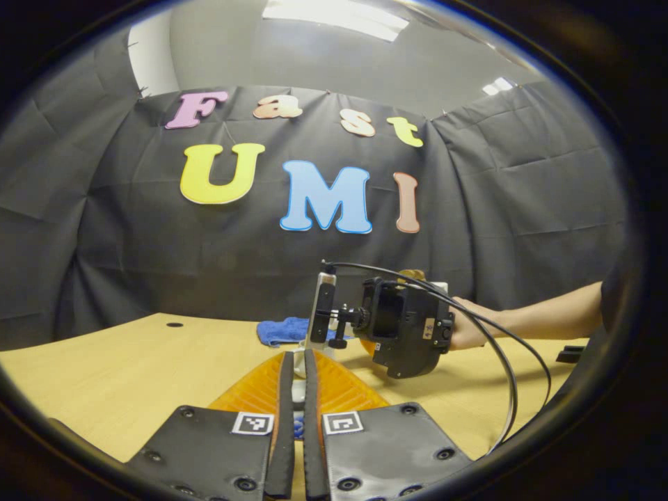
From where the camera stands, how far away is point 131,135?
1.900 feet

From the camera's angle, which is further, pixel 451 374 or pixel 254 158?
pixel 254 158

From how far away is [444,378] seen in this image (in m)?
0.314

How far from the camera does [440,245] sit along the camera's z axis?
99.4 centimetres

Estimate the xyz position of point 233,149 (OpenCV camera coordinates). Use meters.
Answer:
(-0.400, -0.487, 0.781)

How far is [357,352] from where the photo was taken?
50.0 cm

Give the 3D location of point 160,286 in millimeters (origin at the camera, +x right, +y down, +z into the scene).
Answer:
(-645, 153, 651)

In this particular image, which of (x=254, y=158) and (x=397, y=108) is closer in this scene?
(x=254, y=158)

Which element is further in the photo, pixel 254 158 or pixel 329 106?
pixel 329 106

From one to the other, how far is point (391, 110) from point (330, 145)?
626 mm

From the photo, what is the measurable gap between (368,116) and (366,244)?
2.762 ft

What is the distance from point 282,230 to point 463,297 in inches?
35.54

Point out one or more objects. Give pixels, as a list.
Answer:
- lid (298, 394)

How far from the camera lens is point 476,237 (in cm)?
93.4

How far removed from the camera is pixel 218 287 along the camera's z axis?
0.725m

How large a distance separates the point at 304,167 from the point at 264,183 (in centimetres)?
18.3

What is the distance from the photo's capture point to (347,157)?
0.928m

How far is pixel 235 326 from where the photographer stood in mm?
660
